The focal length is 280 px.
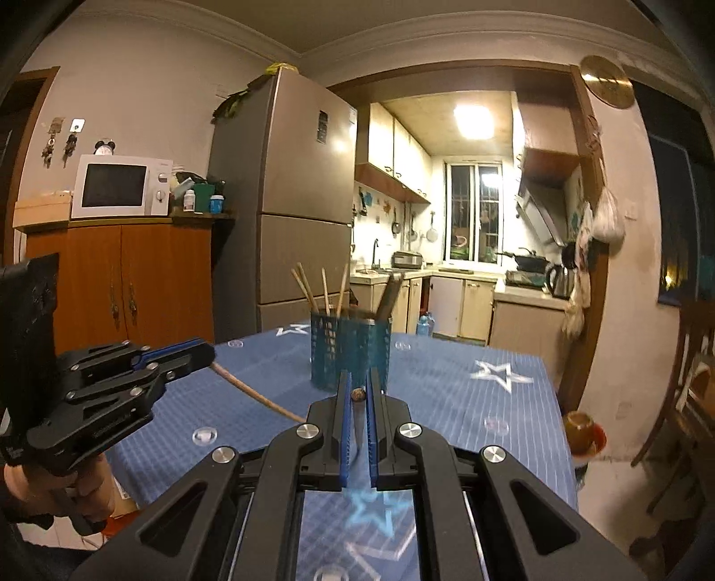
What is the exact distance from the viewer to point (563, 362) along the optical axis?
1.240 metres

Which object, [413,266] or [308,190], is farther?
[413,266]

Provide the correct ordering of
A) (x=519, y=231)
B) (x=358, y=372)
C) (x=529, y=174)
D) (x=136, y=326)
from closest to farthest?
(x=358, y=372) < (x=136, y=326) < (x=529, y=174) < (x=519, y=231)

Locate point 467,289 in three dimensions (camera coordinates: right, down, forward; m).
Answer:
(1.218, -0.164, 2.834)

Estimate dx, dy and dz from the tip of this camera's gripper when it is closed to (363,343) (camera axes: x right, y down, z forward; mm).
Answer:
(11, 23, 290)

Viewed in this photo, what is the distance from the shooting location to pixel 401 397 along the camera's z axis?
0.448 m

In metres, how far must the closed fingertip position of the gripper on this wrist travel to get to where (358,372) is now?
0.309

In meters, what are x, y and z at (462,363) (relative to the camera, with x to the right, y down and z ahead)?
(0.248, 0.136, 0.599)

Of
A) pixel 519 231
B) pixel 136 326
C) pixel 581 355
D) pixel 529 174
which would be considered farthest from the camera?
pixel 519 231

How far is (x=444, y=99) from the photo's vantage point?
1753 millimetres

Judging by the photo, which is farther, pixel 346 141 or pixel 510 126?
pixel 510 126

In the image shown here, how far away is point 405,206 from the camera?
11.276ft

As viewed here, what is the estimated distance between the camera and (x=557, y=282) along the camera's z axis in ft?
4.340

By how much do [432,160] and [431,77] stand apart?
86.45 inches

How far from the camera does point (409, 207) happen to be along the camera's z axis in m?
3.461

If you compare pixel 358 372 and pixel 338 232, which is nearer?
pixel 358 372

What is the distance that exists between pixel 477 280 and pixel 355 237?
4.524 feet

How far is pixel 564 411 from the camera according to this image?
3.591ft

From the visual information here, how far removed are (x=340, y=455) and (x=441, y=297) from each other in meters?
3.087

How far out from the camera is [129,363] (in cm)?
14.3

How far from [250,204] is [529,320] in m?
1.518

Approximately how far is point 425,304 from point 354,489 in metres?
2.939

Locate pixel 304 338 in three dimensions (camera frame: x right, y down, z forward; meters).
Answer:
(-0.143, 0.094, 0.758)

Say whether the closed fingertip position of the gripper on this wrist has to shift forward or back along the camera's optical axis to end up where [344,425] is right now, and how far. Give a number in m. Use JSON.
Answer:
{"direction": "back", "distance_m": 0.042}

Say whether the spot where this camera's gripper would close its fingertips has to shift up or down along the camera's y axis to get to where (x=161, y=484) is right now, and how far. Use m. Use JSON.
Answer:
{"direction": "down", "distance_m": 0.160}

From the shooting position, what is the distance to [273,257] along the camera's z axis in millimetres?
1025

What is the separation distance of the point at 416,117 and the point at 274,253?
2164 mm
